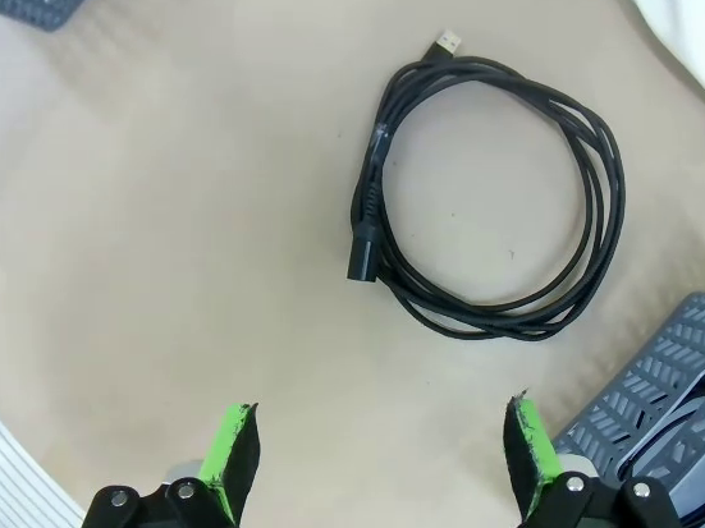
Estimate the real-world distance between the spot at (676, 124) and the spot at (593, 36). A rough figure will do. My estimate is 0.09 m.
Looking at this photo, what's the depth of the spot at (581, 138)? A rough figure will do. That's 0.24 m.
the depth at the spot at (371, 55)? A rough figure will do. About 0.27 m.
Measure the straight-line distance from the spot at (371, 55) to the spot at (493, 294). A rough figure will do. Around 0.17 m, point to point.
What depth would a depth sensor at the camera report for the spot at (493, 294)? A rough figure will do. About 0.28 m from the camera.
